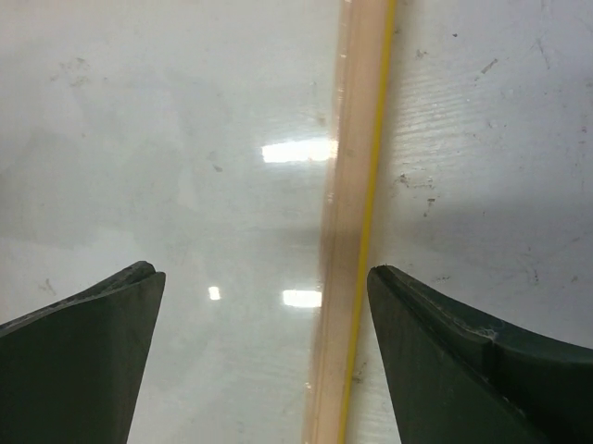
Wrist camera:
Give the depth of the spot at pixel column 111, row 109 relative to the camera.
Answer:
23.0 centimeters
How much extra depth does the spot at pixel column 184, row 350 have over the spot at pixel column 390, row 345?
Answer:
11.4 centimeters
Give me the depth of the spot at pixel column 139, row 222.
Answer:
23.8 centimeters
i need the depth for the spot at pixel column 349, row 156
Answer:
17.7 centimeters
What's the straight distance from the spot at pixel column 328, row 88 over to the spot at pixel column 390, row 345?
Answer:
10.9 centimeters
